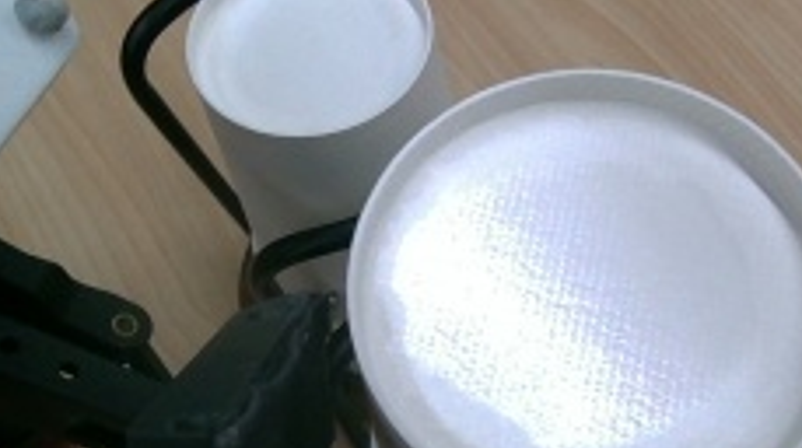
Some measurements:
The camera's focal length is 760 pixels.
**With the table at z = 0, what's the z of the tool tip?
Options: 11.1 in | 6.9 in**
6.9 in

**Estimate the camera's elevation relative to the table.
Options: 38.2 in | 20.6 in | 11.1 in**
11.1 in

